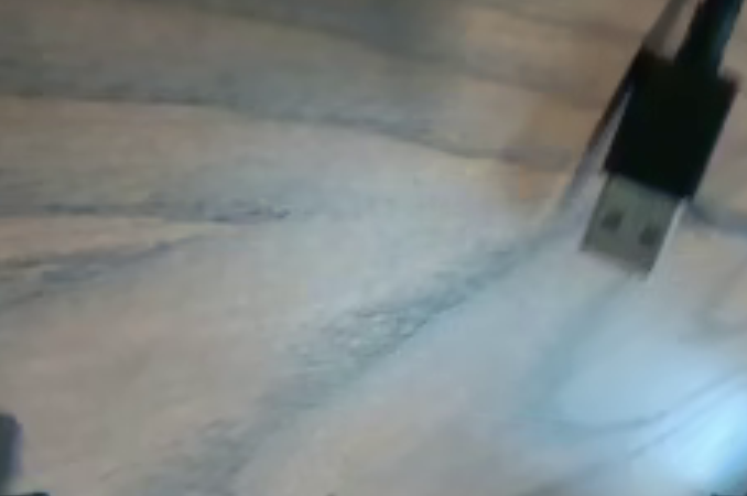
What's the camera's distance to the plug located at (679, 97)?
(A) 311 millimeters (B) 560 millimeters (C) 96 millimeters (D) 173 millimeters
(D)
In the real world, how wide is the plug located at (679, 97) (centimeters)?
1.6 centimeters
